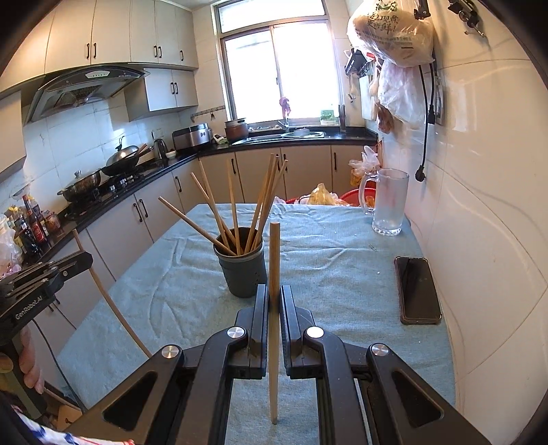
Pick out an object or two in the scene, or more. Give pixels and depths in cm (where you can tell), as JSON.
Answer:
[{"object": "glass mug", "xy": [388, 202]}, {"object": "black phone", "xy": [416, 291], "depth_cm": 30.0}]

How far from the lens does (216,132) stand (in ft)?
6.567

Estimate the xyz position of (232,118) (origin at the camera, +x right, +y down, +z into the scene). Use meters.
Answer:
(-0.398, -1.244, 1.947)

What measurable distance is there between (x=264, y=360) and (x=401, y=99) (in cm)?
76.5

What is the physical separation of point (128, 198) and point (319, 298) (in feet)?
3.877

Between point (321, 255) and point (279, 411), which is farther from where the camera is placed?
point (321, 255)

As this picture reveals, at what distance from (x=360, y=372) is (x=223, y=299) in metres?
0.331

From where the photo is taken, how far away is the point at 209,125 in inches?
77.39

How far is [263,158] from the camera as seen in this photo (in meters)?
1.518

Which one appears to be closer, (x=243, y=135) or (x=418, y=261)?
(x=418, y=261)

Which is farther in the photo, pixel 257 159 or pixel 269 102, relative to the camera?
pixel 269 102

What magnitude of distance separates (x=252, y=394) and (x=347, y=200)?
0.943 m

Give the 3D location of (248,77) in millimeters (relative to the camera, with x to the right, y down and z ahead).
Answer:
(-227, -1641, 1703)

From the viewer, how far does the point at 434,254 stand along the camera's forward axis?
0.492m

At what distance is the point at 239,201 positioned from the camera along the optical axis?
1.796 metres

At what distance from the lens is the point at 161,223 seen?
1.317m

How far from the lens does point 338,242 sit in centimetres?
46.3

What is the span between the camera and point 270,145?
1.444 metres
